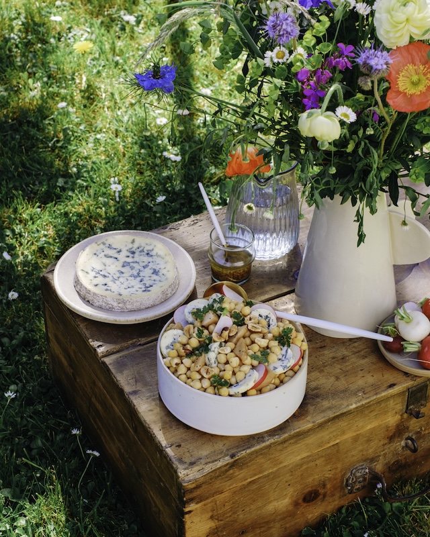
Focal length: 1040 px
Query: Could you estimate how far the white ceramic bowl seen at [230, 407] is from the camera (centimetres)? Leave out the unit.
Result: 138
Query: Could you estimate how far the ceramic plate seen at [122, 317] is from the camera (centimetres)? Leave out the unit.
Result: 156
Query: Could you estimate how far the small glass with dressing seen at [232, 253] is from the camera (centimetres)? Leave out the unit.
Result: 163
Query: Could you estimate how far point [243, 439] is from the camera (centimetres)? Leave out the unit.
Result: 143
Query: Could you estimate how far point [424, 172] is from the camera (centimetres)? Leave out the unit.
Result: 133
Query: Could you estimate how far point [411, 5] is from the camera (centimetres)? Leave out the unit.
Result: 120
